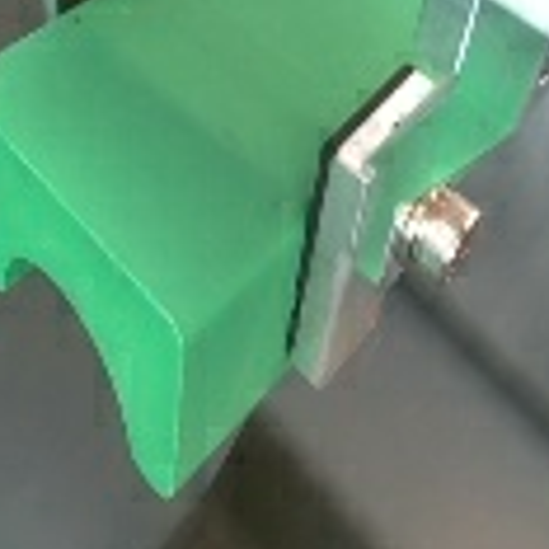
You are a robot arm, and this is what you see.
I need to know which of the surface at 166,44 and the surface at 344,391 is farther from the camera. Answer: surface at 344,391
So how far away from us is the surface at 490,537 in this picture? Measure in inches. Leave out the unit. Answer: 14.4
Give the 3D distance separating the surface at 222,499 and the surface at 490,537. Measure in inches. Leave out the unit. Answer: 5.2
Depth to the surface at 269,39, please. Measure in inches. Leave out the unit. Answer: 5.9
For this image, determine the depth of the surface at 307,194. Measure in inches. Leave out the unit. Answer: 5.0
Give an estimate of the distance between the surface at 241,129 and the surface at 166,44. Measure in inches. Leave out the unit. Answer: 0.9
